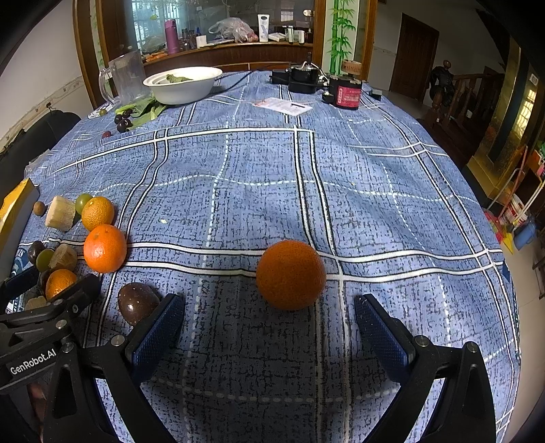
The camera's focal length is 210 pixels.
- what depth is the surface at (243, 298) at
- 115mm
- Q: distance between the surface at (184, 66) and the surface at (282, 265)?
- 1168mm
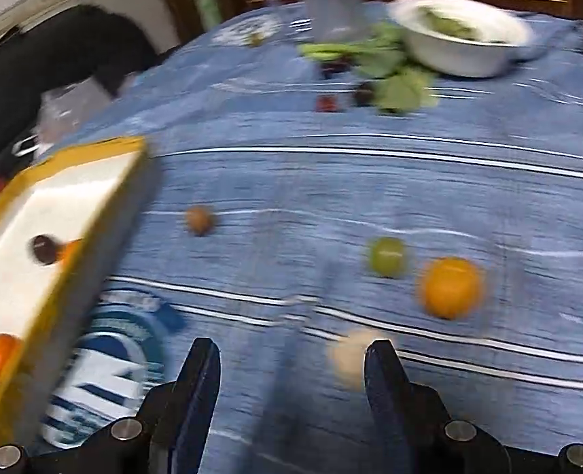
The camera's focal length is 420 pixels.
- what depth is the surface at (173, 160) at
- 376mm
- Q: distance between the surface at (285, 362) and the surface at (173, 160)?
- 240mm
